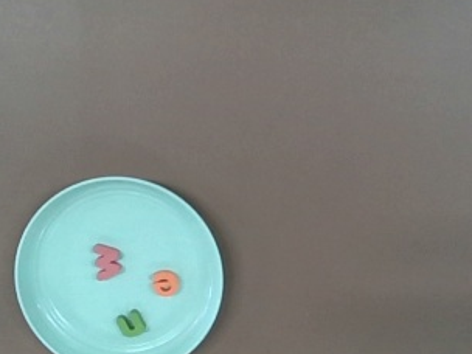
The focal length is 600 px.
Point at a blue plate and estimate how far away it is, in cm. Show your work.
Location: (73, 305)
Opposite edges: (14, 277), (222, 277)
Span in pixels = 222 - 14 = 208 px
True span ~ 19.9 cm
Depth = focal length * true span / span in pixels = 600 * 19.9 / 208 = 57.4 cm
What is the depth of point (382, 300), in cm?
58.8
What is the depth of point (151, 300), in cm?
59.3
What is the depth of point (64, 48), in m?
0.56
